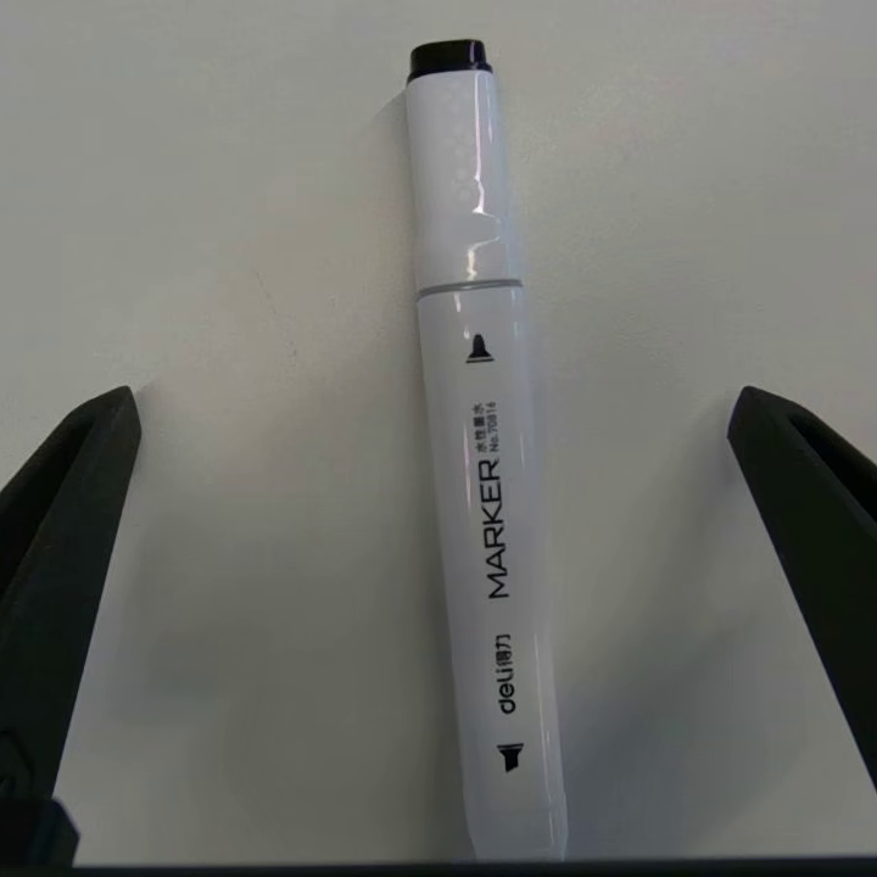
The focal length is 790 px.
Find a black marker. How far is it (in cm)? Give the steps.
Pixel: (491, 487)
Edges: (431, 456), (540, 446)
Size in pixels = √((540 - 431)² + (456 - 446)²) = 109 px
Actual size ≈ 1.6 cm
Depth = focal length × actual size / size in pixels = 790 × 1.6 / 109 = 11.6 cm
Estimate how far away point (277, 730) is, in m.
0.132
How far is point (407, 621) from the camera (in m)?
0.131
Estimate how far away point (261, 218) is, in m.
0.129
